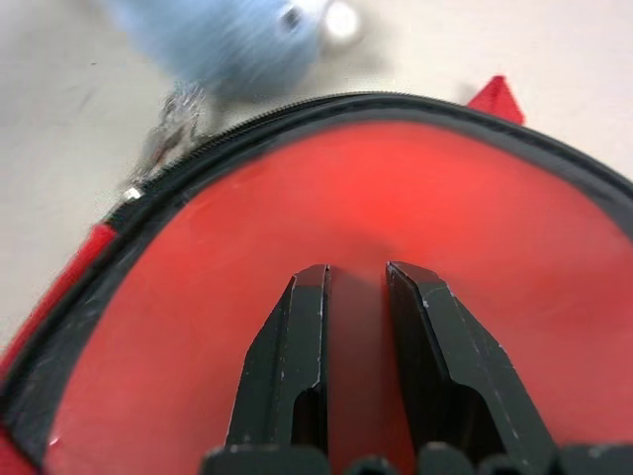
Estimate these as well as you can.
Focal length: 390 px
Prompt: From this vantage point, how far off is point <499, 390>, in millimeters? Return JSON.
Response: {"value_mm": 60}

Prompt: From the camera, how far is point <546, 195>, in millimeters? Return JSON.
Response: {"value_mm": 118}

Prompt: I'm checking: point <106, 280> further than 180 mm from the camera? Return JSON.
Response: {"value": false}

